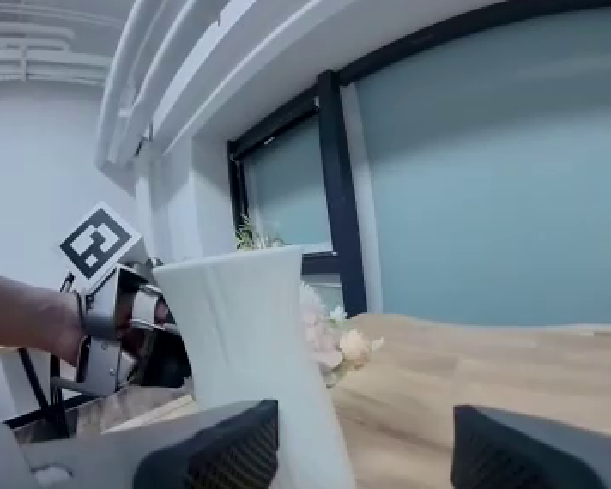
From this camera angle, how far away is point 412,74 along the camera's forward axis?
947mm

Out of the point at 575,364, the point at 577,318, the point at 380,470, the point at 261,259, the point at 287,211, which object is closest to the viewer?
the point at 261,259

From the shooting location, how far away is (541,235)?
2.107 feet

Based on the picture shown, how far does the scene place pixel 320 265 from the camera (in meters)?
1.297

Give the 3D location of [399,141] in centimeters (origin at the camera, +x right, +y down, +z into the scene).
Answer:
(37.9, -44.3, 102.1)

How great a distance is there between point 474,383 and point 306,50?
1270mm

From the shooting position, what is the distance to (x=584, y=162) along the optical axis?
20.68 inches

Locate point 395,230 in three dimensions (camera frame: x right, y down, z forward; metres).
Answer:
(0.380, -0.064, 1.061)

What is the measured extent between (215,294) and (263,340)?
2.9 centimetres

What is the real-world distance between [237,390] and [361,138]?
121.3 cm

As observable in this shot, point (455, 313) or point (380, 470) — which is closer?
point (380, 470)

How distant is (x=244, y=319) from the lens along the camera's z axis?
110 millimetres

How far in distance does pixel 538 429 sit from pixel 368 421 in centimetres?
30.7

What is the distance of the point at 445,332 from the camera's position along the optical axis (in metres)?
0.527

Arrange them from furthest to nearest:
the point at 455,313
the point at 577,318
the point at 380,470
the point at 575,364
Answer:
the point at 455,313
the point at 577,318
the point at 575,364
the point at 380,470

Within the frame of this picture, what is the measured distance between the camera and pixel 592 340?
0.295m

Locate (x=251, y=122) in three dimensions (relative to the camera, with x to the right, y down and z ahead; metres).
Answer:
(-0.354, -0.769, 1.614)

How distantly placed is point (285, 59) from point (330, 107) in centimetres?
28.9

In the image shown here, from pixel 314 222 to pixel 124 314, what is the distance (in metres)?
1.216

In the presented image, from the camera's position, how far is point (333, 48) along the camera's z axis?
3.243 feet

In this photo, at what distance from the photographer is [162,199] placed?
217.7 centimetres

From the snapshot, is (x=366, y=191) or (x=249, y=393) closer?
(x=249, y=393)

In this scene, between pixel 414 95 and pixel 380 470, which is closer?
pixel 380 470
